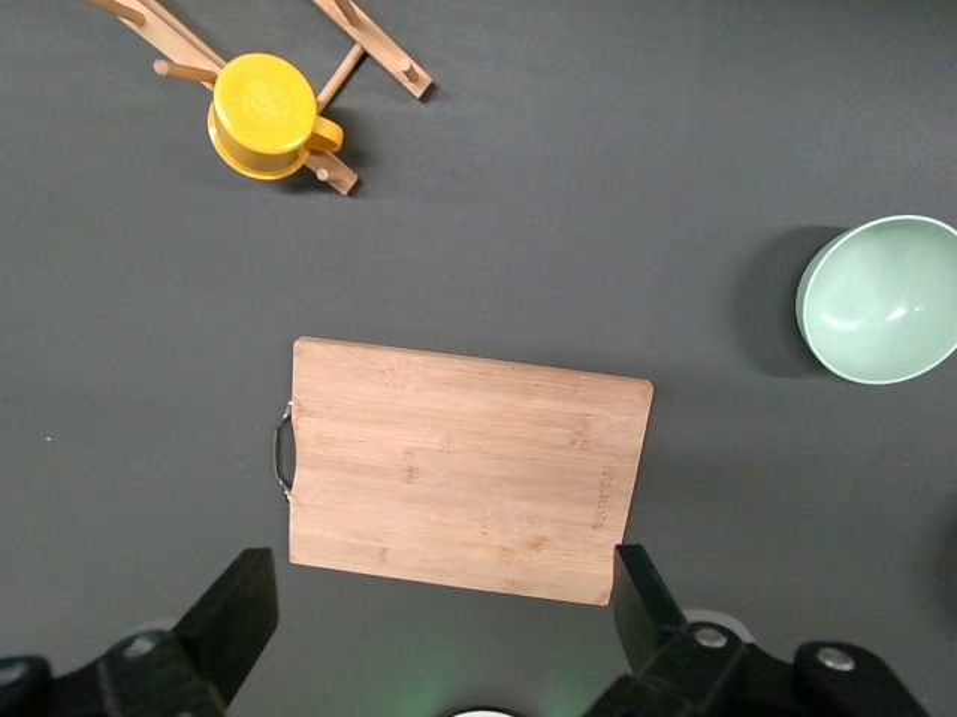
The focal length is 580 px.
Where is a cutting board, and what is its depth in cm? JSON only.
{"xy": [480, 474], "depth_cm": 55.6}
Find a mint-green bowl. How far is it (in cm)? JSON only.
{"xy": [878, 290], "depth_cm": 49.6}
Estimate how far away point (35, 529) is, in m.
0.614
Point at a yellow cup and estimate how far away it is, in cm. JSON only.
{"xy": [263, 120], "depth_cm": 39.3}
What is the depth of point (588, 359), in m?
0.533
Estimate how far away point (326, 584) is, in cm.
61.2
